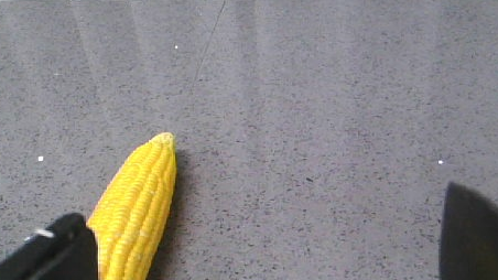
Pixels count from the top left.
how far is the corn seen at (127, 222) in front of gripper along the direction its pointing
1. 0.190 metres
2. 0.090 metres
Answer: 1
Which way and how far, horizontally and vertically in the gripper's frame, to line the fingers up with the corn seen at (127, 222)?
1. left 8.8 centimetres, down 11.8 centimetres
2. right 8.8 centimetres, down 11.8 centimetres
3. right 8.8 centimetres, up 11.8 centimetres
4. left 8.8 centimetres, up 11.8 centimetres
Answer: 1
